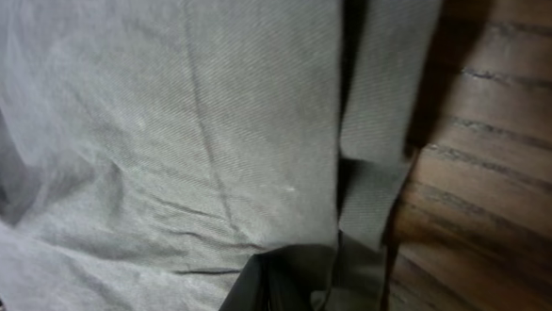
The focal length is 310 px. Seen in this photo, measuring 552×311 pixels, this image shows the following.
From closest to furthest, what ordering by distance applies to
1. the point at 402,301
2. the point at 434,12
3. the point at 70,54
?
1. the point at 434,12
2. the point at 402,301
3. the point at 70,54

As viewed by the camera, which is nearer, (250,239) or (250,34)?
(250,34)

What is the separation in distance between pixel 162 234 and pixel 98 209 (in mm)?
35

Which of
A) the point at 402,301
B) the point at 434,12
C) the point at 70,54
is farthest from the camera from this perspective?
the point at 70,54

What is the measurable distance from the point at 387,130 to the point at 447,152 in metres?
0.012

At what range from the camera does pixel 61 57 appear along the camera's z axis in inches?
4.43

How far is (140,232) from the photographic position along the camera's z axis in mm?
117

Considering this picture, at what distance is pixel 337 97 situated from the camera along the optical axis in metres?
0.068

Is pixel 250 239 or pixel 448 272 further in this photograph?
pixel 250 239

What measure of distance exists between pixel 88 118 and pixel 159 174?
0.130 ft

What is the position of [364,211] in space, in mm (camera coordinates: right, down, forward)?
(21, 14, 75)

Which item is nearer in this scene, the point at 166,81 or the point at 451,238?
the point at 451,238

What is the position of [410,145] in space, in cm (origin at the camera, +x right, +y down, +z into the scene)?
(2.8, -0.2, 6.6)

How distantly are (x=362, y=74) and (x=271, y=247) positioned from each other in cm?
5.5

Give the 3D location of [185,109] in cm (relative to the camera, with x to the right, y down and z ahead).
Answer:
(-2.6, -1.3, 8.7)

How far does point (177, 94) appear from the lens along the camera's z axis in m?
0.087

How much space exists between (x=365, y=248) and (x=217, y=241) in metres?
0.048

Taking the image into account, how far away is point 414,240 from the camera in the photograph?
0.071 m

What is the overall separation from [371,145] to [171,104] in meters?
0.057

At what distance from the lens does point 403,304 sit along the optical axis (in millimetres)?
78

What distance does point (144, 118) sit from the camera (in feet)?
0.318

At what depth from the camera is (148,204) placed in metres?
0.111

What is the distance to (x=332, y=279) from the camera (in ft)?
0.285
